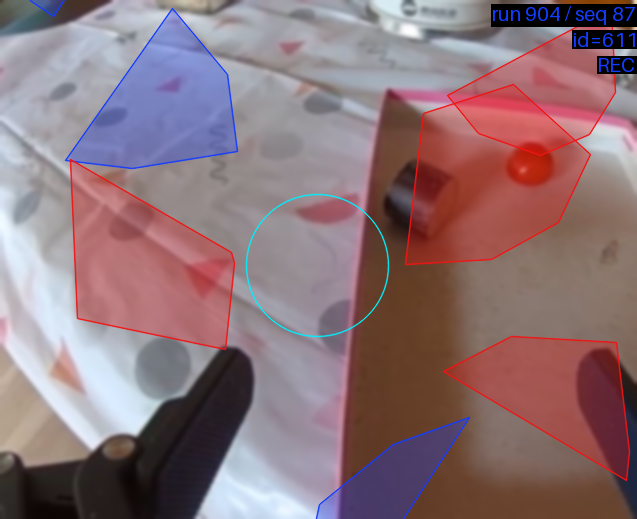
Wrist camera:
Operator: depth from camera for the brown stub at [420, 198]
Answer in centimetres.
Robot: 22 centimetres
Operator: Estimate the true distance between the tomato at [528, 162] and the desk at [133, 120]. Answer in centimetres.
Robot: 30 centimetres
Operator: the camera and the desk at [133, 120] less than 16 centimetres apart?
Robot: No
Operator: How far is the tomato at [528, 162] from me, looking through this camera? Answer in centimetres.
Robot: 25 centimetres
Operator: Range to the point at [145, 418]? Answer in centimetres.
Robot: 20 centimetres
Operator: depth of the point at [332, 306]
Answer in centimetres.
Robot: 22 centimetres
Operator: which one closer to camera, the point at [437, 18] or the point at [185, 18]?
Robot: The point at [437, 18]
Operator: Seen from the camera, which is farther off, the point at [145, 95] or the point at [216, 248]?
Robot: The point at [145, 95]
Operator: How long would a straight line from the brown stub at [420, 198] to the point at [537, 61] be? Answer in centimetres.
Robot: 23 centimetres
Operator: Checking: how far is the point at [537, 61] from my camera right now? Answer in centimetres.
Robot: 34 centimetres
